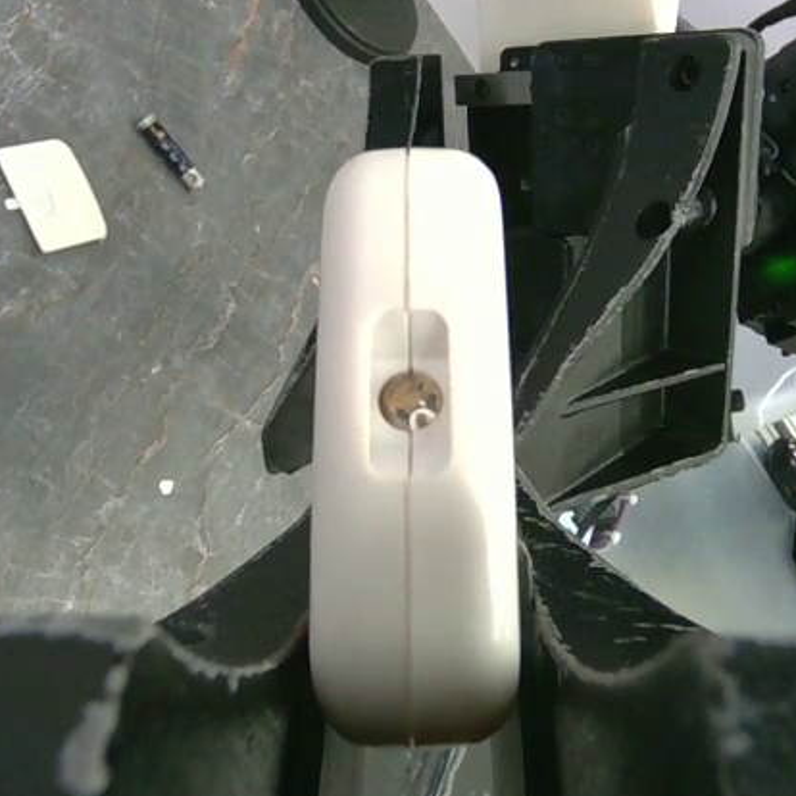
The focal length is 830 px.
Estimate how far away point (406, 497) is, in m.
0.068
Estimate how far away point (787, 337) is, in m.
0.321
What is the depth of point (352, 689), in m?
0.067
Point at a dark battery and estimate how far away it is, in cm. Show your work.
Location: (149, 127)
Edges: (141, 119), (200, 185)
Size in the image = sqrt((200 - 141)^2 + (185 - 119)^2) = 89 px
Real size: about 4.3 cm
Distance from the camera = focal length * real size / size in the image = 830 * 4.3 / 89 = 40.1 cm
